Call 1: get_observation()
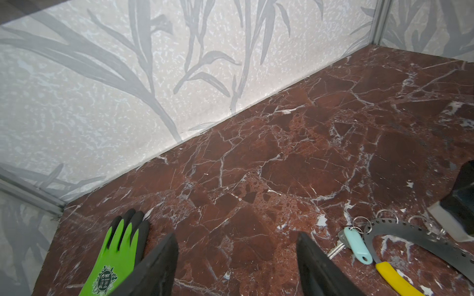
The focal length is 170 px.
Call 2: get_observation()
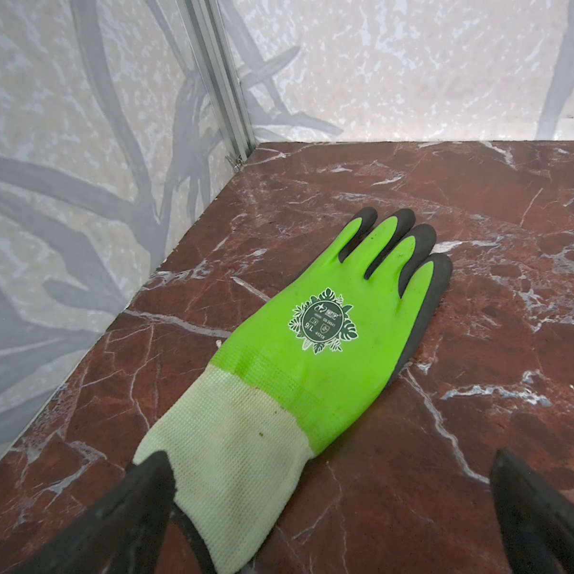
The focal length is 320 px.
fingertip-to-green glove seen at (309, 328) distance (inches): 4.6
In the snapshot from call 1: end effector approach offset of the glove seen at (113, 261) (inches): 5.0
